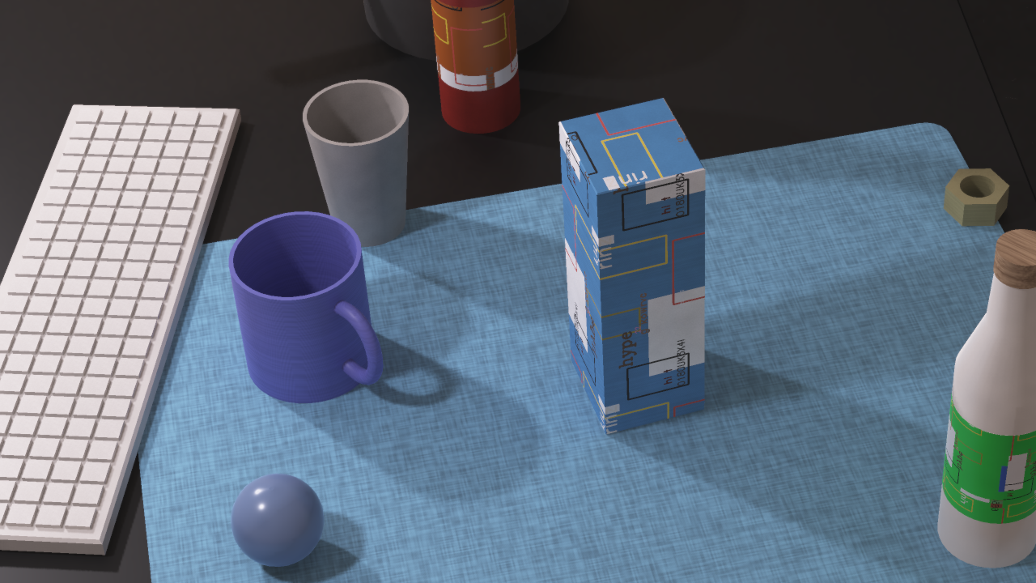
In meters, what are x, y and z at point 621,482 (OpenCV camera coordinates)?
(0.065, 0.120, 1.436)

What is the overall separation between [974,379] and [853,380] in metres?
0.213

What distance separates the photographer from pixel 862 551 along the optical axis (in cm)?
138.3

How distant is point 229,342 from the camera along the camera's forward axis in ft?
5.082

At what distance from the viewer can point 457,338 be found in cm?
154.0

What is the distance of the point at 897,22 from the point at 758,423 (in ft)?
1.485

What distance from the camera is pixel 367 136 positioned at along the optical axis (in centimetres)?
161.6

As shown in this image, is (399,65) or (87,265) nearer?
(87,265)

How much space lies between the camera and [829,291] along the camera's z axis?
61.23 inches

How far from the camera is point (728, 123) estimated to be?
169.8cm

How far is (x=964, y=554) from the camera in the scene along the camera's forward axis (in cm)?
136.9

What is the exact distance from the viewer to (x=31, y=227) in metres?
1.630

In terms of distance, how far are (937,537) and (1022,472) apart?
9.5 centimetres

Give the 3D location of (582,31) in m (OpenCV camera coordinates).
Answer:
(0.051, -0.204, 1.793)

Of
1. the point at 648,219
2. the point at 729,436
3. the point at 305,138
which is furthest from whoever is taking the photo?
the point at 305,138

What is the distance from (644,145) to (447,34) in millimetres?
333

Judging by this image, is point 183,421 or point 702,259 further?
point 183,421
